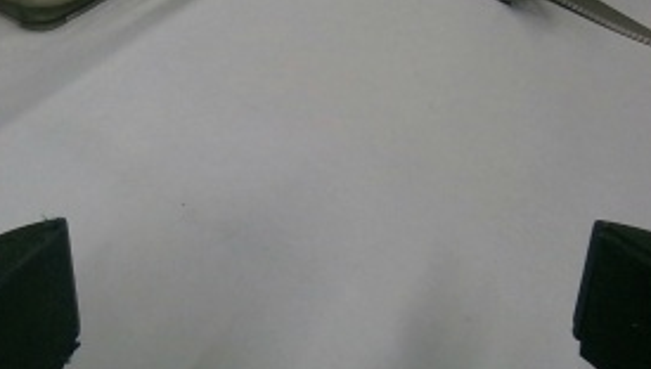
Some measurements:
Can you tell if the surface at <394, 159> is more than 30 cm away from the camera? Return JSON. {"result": false}
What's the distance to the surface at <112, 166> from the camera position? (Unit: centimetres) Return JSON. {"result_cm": 16.0}
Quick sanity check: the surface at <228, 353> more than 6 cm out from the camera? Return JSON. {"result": true}
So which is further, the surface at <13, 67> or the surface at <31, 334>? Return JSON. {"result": "surface at <13, 67>"}
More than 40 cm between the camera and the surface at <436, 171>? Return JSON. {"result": false}
